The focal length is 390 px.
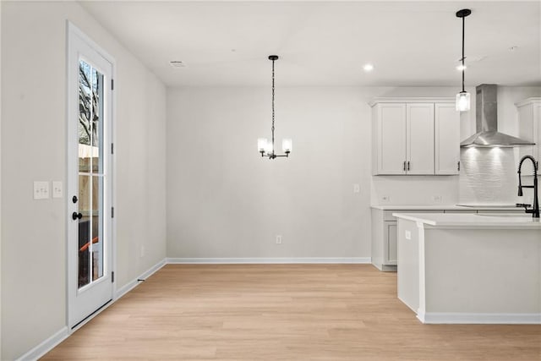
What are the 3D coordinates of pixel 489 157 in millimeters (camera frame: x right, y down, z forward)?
(3310, -344, 5945)

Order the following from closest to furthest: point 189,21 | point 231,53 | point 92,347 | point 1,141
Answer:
point 1,141
point 92,347
point 189,21
point 231,53

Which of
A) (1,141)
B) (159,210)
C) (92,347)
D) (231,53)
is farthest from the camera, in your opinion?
(159,210)

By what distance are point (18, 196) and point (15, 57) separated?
86cm

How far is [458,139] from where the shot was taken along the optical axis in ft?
18.7

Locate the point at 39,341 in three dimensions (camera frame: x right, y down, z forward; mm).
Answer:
(-1552, 1078, 2645)

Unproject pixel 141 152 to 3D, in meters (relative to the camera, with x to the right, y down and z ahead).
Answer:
(-1.58, -0.34, 4.83)

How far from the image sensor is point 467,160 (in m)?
5.95

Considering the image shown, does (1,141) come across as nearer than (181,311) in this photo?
Yes

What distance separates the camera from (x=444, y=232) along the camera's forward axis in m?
3.33

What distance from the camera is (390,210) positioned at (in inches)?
214

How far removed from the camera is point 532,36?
3.99 metres

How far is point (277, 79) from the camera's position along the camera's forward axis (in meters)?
5.58

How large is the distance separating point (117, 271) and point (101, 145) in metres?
1.31

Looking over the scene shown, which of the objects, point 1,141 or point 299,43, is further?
point 299,43

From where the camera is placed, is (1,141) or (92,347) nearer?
(1,141)

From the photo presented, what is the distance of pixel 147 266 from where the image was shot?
16.6 feet

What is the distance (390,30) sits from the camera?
381 centimetres

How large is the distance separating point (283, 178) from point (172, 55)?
2423mm

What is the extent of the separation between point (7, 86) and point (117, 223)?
1948mm

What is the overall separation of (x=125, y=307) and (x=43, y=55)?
91.6 inches

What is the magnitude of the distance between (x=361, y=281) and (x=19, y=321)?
362 centimetres

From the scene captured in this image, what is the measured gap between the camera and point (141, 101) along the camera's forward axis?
4844mm
